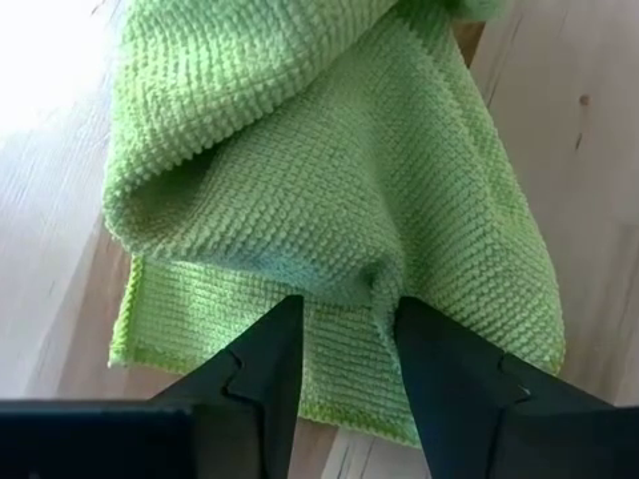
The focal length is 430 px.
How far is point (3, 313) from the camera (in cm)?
12.3
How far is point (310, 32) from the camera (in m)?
0.088
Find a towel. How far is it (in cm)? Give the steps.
Location: (348, 300)
Edge pixels: (107, 223), (535, 223)
Span in the image = 535 - 107 = 428 px
True span ≈ 9.4 cm
Depth = focal length × true span / span in the image = 430 × 9.4 / 428 = 9.4 cm
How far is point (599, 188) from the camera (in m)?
0.103
